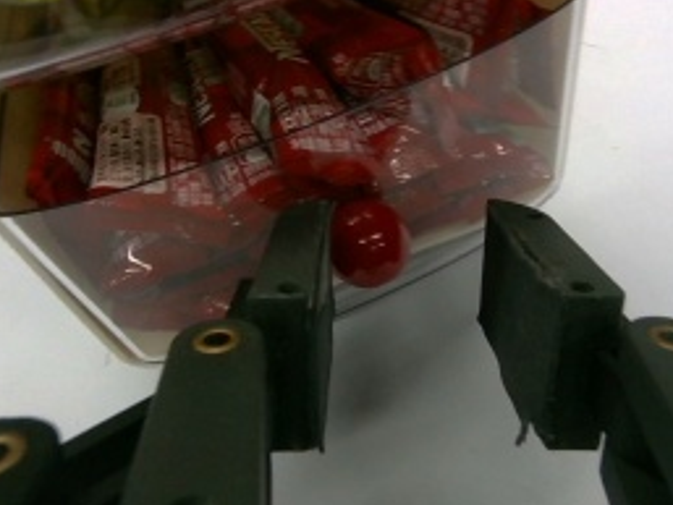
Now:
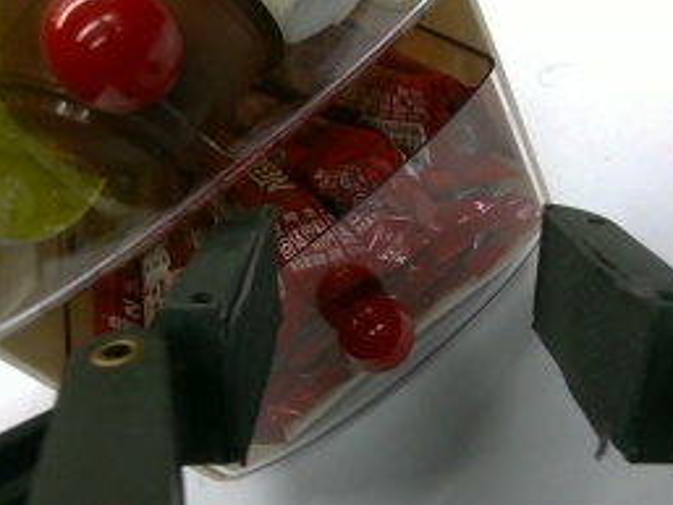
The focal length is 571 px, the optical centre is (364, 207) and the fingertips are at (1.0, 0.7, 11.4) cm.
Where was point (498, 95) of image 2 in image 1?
[571, 27]
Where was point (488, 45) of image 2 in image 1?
out of view
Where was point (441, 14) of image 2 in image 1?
out of view
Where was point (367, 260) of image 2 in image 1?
[373, 164]
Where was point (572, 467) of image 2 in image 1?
[492, 443]
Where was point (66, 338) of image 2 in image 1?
out of view
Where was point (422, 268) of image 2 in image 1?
[422, 193]
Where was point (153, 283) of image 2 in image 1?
[114, 121]
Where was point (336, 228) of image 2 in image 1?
[347, 119]
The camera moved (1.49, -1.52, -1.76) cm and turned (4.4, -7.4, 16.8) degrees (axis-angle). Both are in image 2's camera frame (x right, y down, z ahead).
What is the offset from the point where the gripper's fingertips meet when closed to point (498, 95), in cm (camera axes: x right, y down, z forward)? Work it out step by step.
Same point in image 1: (571, 27)
Lens distortion: small
Without the rotation = (571, 27) rotated by (-4.4, 7.4, -16.8) degrees = (594, 2)
Disparity in x = 594 - 498 = 96 px
Pixels from centre = 594 - 364 = 230 px
Depth = (focal length * move right - pixels from centre * move ahead) / disparity = (571 * 1.49 - 230 * (-1.76)) / 96 = (850.79 - (-404.8)) / 96 = 1255.59 / 96 = 13.1 cm
Right of the camera = (x - centre x) * depth / focal length = (498 - 364) * 13.1 / 571 = 3.1 cm
Down from the camera = (y - centre y) * depth / focal length = (95 - 207) * 13.1 / 571 = -2.6 cm
From the fingertips = (right, down, depth) - fingertips = (3.1, -2.6, 13.1) - (1.0, 0.7, 11.4) = (2.1, -3.3, 1.7) cm
Would closing now pinch that exact spot? no
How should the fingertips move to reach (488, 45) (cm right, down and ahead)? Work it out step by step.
Same point in image 1: out of view, so can't triangulate
Depth by eye ≈ 12.9 cm
Right of the camera = (x - centre x) * depth / focal length = (488 - 364) * 12.9 / 571 = 2.8 cm
Down from the camera = (y - centre y) * depth / focal length = (45 - 207) * 12.9 / 571 = -3.7 cm
From the fingertips = (right, down, depth) - fingertips = (2.8, -3.7, 12.9) - (1.0, 0.7, 11.4) = (1.8, -4.4, 1.5) cm
Would closing now pinch that exact spot? no
